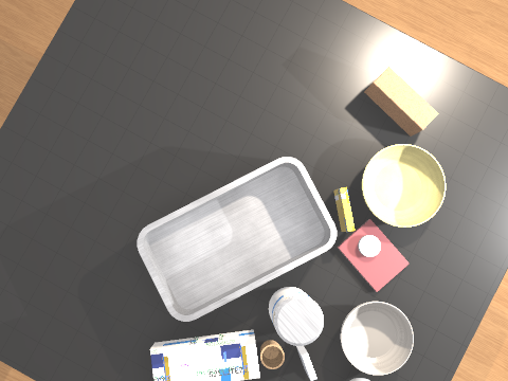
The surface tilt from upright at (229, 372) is 90°.
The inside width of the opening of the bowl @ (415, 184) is 12 cm.
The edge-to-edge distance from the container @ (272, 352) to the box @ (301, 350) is 2 cm.
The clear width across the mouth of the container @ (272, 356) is 3 cm.
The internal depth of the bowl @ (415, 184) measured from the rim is 3 cm.
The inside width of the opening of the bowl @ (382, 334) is 10 cm.
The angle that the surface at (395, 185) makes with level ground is 0°.
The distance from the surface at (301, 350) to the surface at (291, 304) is 11 cm.
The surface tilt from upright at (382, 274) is 90°.
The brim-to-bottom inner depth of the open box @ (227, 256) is 5 cm.
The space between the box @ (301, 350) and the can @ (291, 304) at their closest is 2 cm.
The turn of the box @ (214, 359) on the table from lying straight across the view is 8°.
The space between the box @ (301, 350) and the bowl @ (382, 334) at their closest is 5 cm.
